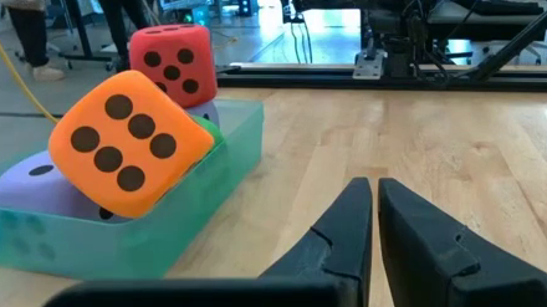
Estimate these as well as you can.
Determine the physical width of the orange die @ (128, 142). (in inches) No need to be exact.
3 inches

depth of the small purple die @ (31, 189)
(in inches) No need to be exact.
12 inches

